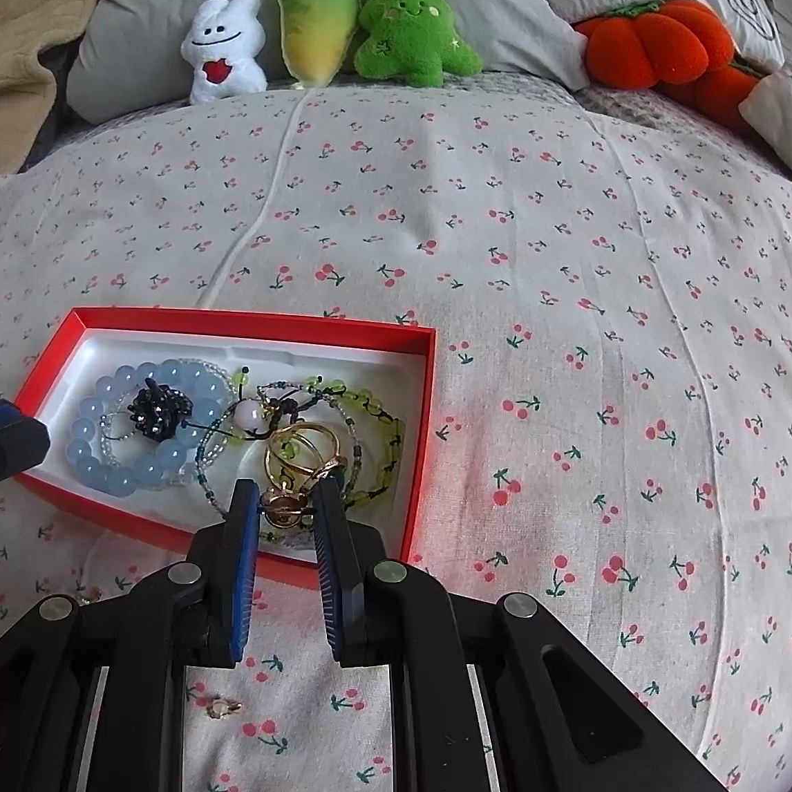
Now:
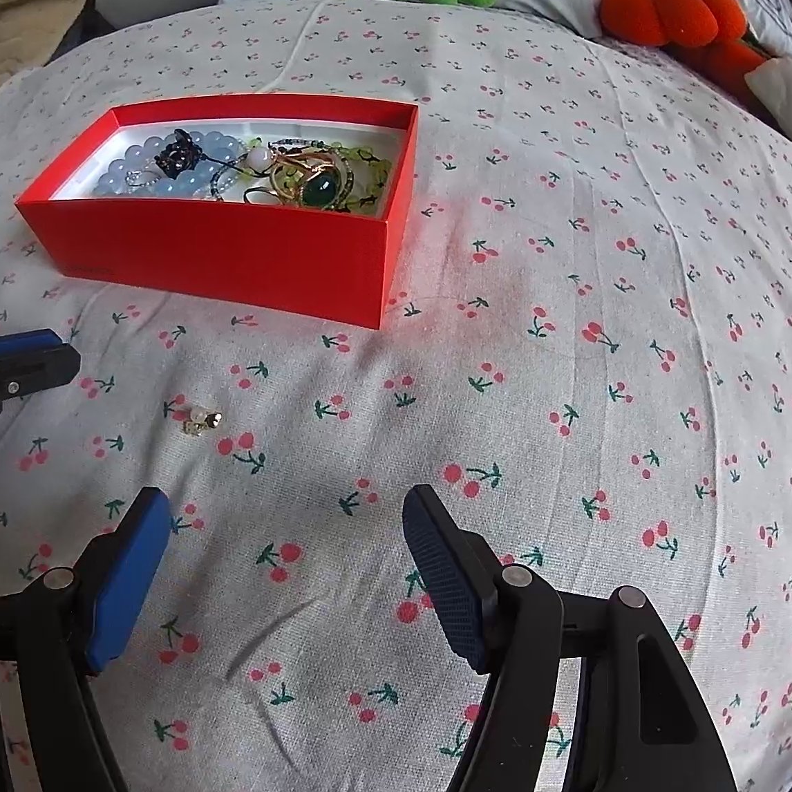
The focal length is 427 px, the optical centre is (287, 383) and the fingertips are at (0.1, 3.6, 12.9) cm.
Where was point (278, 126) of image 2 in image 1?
[266, 353]
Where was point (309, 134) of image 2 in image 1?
[305, 364]
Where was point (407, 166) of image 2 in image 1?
[426, 422]
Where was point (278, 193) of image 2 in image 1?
[275, 481]
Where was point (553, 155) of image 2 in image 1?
[578, 312]
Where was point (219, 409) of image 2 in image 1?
[239, 699]
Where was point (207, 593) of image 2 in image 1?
out of view
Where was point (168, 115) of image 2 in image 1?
[140, 325]
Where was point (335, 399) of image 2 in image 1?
[350, 693]
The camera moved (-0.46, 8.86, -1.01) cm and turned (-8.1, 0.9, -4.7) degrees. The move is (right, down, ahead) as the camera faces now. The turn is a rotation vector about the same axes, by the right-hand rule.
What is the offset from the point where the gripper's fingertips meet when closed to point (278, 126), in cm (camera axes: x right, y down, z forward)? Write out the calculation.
Same point in image 1: (266, 353)
Lens distortion: too large to triangulate
Estimated depth ≈ 18.2 cm
Right of the camera ≈ -0.4 cm
Down from the camera ≈ -12.6 cm
From the fingertips = (right, down, depth) - fingertips = (-0.4, -12.6, 18.2) - (0.1, 3.6, 12.9) = (-0.5, -16.2, 5.3) cm
Between the fingers? no
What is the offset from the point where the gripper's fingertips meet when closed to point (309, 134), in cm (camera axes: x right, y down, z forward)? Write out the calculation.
Same point in image 1: (305, 364)
Lens distortion: too large to triangulate
Estimated depth ≈ 17.8 cm
Right of the camera ≈ 1.1 cm
Down from the camera ≈ -11.8 cm
From the fingertips = (right, down, depth) - fingertips = (1.1, -11.8, 17.8) - (0.1, 3.6, 12.9) = (1.0, -15.4, 4.9) cm
Between the fingers? no
